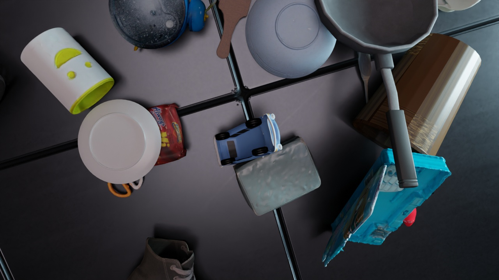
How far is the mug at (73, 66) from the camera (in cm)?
54.9
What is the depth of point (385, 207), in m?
0.50
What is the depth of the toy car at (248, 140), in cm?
55.6
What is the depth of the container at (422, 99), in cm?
55.4
